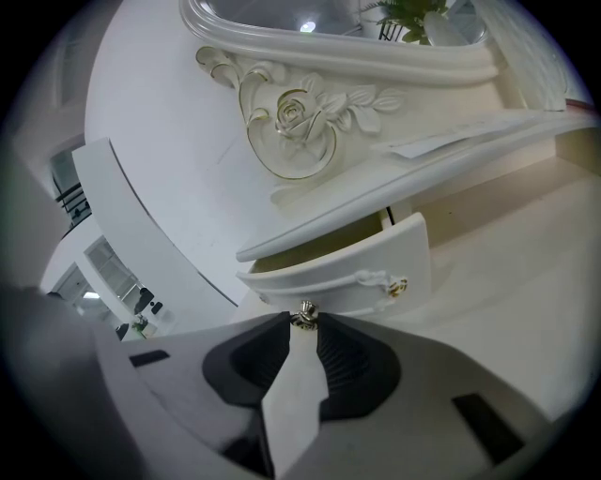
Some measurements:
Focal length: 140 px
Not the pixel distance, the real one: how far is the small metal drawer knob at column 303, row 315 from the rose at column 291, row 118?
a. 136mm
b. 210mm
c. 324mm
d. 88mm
b
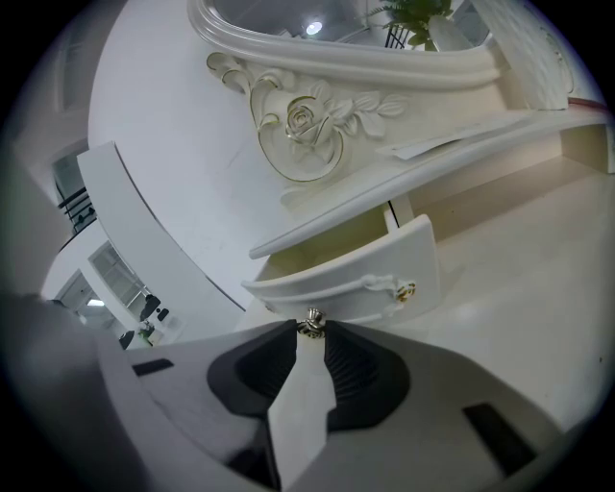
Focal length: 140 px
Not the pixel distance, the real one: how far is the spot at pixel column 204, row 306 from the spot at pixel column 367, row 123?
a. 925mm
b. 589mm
a
